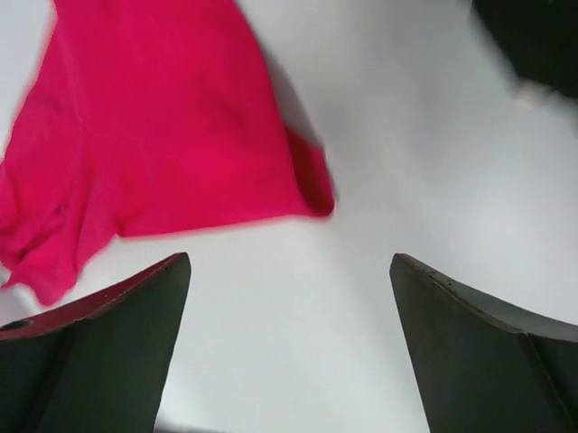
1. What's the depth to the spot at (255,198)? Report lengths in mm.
278 mm
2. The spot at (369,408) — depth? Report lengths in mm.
328 mm
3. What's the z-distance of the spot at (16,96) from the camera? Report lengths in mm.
389 mm
